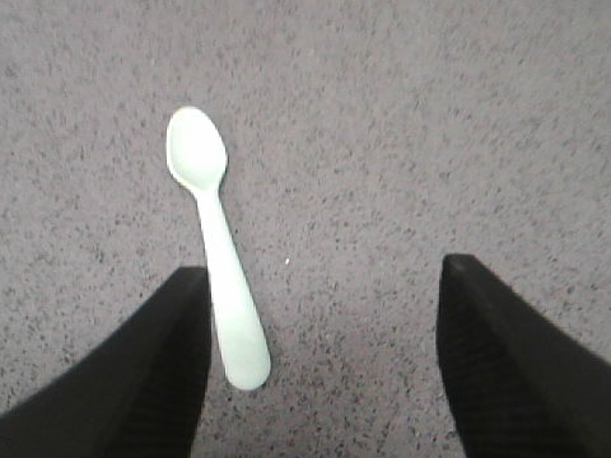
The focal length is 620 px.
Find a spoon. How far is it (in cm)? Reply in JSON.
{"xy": [214, 248], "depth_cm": 33.7}
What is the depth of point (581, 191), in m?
0.373
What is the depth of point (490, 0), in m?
0.452
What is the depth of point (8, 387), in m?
0.285
